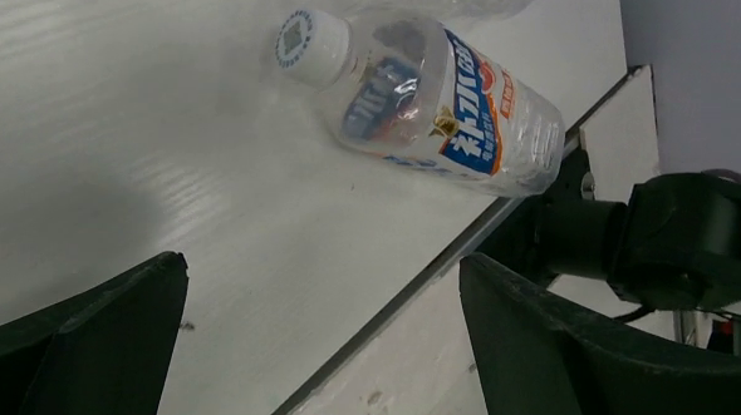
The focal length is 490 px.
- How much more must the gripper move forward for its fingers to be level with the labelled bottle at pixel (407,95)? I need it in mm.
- The forward distance from the fingertips along the tool axis to the labelled bottle at pixel (407,95) is 87mm.
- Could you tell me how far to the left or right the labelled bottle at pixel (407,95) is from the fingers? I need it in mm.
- The side offset from the fingertips to the labelled bottle at pixel (407,95) works out to 34mm to the right.
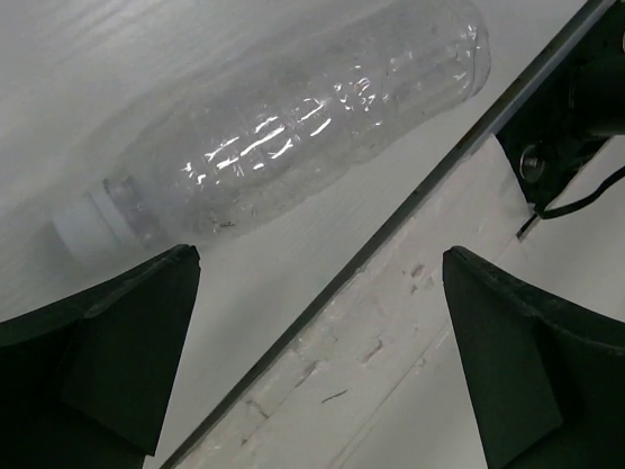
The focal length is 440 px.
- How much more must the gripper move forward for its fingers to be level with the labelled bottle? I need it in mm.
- The forward distance from the fingertips along the tool axis to the labelled bottle is 86mm.
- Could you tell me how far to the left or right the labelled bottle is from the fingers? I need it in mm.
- The side offset from the fingertips to the labelled bottle works out to 37mm to the left.
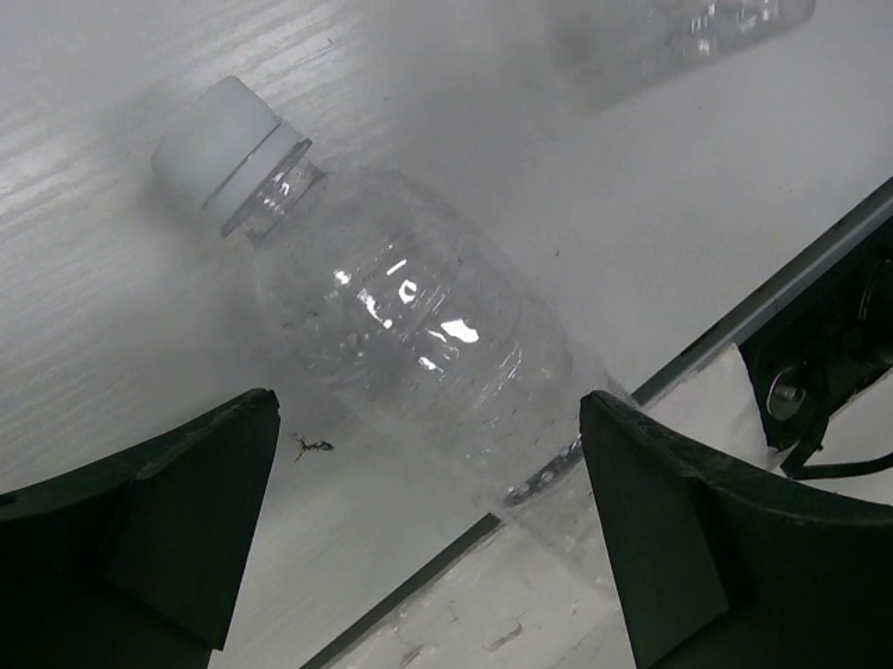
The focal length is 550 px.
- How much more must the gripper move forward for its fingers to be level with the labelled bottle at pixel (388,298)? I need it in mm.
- The forward distance from the fingertips along the tool axis to the labelled bottle at pixel (388,298) is 36mm.
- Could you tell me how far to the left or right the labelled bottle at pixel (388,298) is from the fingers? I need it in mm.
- The side offset from the fingertips to the labelled bottle at pixel (388,298) works out to 13mm to the left.
